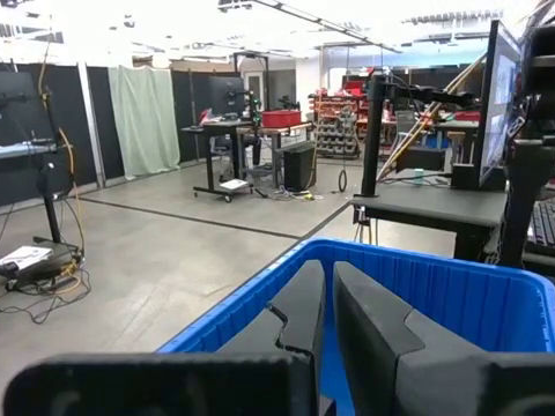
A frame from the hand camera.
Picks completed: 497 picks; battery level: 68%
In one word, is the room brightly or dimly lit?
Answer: Brightly
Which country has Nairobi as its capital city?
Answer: Kenya
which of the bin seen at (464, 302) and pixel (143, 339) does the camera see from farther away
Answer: Pixel (143, 339).
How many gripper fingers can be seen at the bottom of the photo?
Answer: Two fingers
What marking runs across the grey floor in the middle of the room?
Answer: A dark straight line runs across the floor.
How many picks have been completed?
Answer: 497 picks
